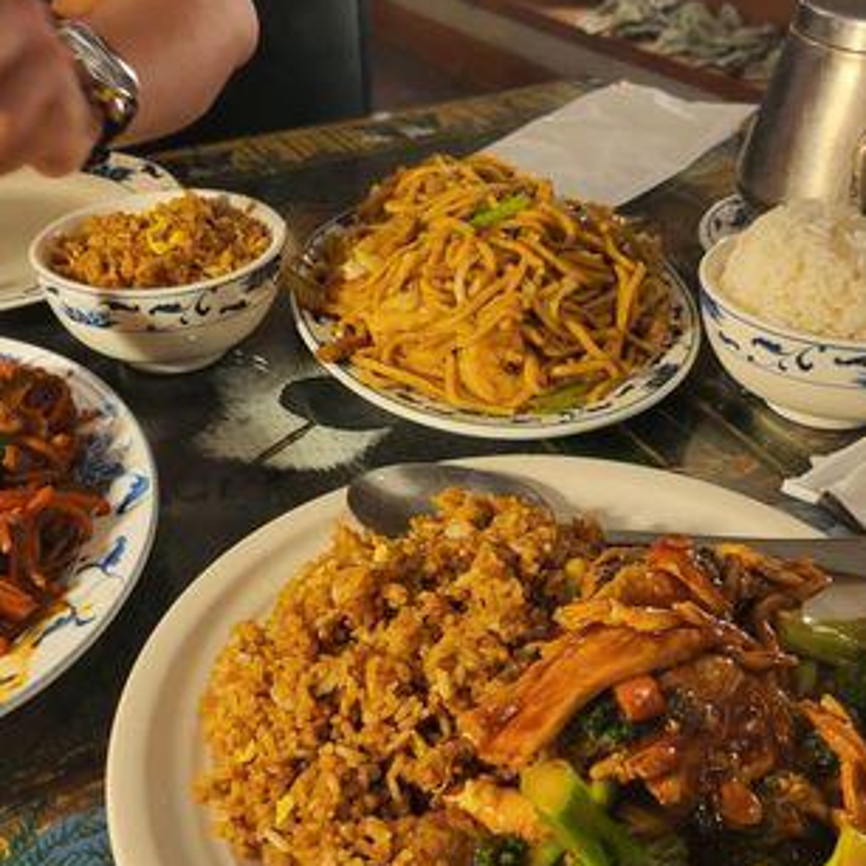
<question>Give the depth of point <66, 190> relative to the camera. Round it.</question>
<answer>Approx. 74 centimetres</answer>
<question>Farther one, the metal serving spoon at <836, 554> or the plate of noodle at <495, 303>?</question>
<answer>The plate of noodle</answer>
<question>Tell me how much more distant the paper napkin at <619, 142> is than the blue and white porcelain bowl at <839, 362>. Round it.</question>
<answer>Approx. 27 centimetres</answer>
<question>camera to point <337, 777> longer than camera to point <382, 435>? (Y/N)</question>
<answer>N</answer>
